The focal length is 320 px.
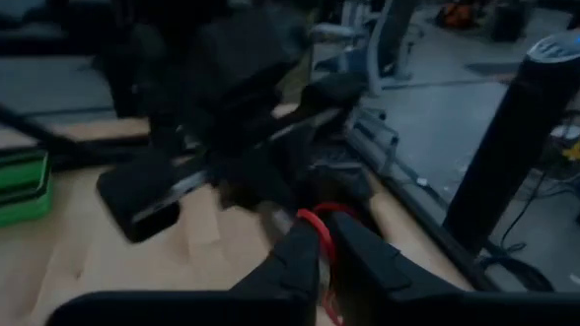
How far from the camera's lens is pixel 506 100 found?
82.4 cm

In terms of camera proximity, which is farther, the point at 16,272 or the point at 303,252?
the point at 16,272

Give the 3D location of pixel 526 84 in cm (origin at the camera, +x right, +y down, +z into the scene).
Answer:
(56.7, -18.9, 75.8)

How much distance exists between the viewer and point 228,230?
0.475 m

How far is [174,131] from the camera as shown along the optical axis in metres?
0.600

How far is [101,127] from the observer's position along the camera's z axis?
67.5cm

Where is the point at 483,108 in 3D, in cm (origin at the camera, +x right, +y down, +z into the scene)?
(181.4, -50.7, 296.7)

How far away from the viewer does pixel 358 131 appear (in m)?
0.709

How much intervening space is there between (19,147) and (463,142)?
258.6 centimetres

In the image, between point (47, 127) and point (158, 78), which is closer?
point (158, 78)

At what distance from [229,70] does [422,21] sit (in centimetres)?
626.3

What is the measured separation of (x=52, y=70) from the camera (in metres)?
2.979

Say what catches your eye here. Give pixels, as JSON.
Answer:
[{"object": "single red strand", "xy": [318, 220]}]

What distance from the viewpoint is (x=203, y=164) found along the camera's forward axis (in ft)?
0.674

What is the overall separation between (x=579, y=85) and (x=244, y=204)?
873mm

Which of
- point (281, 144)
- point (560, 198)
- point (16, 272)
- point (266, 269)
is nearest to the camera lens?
point (266, 269)

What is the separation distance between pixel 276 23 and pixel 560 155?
2593 mm

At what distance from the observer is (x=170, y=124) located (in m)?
0.592
